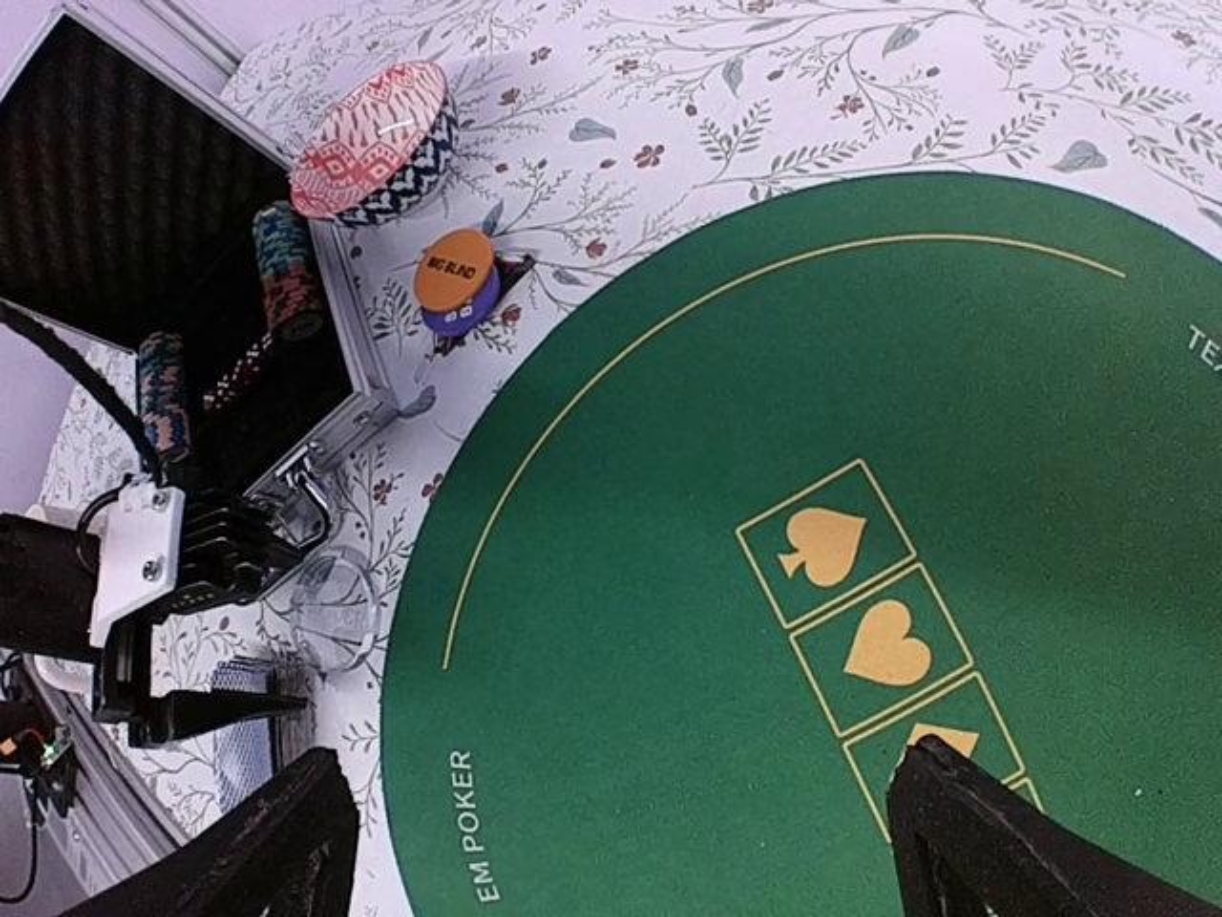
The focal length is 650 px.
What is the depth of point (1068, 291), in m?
0.216
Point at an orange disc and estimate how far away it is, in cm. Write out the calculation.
Pixel: (455, 268)
Edges: (422, 303), (488, 237)
Span in the image = √((488 − 422)² + (303 − 237)²) = 93 px
True span ≈ 4.8 cm
Depth = focal length × true span / span in the image = 650 × 4.8 / 93 = 33.5 cm
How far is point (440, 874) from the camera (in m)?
0.246
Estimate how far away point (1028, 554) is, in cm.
19.9
